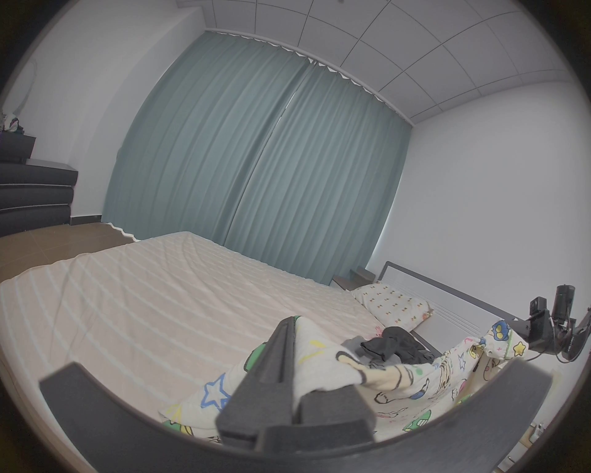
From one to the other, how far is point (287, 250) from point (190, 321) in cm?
130.1

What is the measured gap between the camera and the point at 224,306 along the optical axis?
0.59 m

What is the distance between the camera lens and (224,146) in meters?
1.39

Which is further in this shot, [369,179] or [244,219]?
[369,179]

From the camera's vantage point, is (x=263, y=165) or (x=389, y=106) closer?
(x=263, y=165)

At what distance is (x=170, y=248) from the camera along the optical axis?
0.81m

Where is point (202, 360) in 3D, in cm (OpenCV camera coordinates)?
(-24.0, 32.5, 31.6)

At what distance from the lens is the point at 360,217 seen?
1817mm

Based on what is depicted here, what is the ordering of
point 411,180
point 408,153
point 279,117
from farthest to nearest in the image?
point 408,153, point 411,180, point 279,117

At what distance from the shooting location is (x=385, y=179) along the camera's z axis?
5.929ft

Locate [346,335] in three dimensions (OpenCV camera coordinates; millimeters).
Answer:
(270, 508, 715)

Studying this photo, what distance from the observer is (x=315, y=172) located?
1.62 metres

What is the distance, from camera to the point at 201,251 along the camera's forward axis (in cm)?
100.0

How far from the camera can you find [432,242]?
44.59 inches

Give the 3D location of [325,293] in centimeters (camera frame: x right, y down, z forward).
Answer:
(25.2, 46.5, 123.7)

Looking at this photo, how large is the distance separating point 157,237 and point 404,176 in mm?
2645

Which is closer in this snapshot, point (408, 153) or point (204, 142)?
point (204, 142)

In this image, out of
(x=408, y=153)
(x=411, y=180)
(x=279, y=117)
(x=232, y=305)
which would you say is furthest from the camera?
(x=408, y=153)

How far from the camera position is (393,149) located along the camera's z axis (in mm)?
1770

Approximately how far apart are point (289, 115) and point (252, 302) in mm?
1777

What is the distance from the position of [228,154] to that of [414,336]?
2.30m

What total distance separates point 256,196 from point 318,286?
3.416 feet

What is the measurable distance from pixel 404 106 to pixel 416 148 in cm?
63.9
